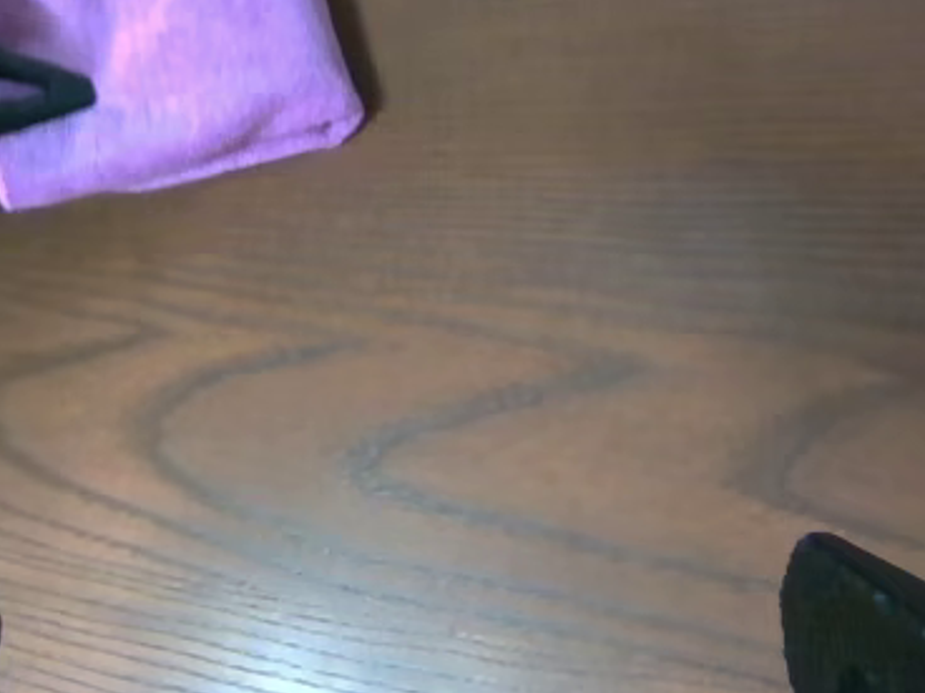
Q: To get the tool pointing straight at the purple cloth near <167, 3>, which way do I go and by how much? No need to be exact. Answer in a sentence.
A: The lateral and vertical move bringing the gripper in line with the purple cloth near <167, 3> is 9 centimeters left and 4 centimeters up.
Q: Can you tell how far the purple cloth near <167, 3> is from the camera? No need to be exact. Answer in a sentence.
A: The purple cloth near <167, 3> appears at a camera distance of 34 centimeters.
